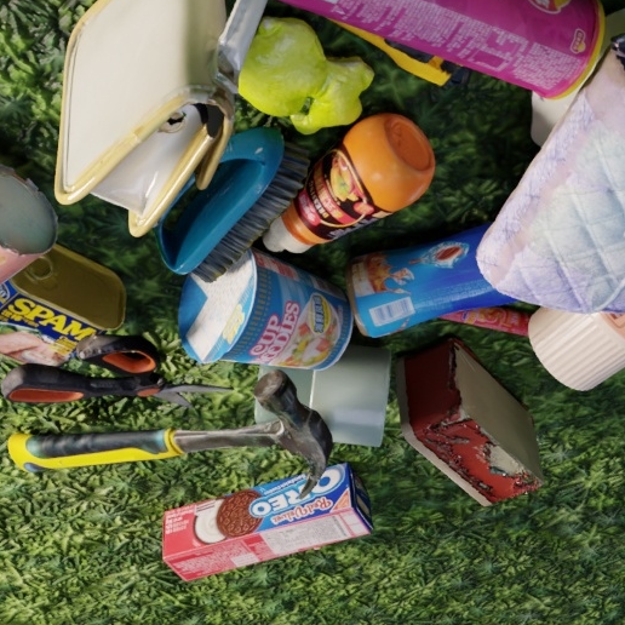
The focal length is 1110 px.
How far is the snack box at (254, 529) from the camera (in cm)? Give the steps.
Edge pixels: (162, 550), (368, 497)
True size ≈ 21.5 cm
Size in the image = sqrt((368 - 162)^2 + (550 - 497)^2) = 213 px
Depth = focal length * true size / size in the image = 1110 * 21.5 / 213 = 112.0 cm
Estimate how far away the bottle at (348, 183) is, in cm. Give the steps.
Edge pixels: (262, 240), (434, 153)
True size ≈ 13.7 cm
Size in the image = sqrt((434 - 262)^2 + (240 - 153)^2) = 193 px
Depth = focal length * true size / size in the image = 1110 * 13.7 / 193 = 78.8 cm
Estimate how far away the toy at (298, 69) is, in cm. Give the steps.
Edge pixels: (248, 49), (362, 109)
True size ≈ 8.4 cm
Size in the image = sqrt((362 - 248)^2 + (109 - 49)^2) = 129 px
Depth = focal length * true size / size in the image = 1110 * 8.4 / 129 = 72.3 cm
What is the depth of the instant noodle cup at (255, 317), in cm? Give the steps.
Edge pixels: (178, 306), (352, 314)
True size ≈ 13.3 cm
Size in the image = sqrt((352 - 178)^2 + (314 - 306)^2) = 174 px
Depth = focal length * true size / size in the image = 1110 * 13.3 / 174 = 84.8 cm
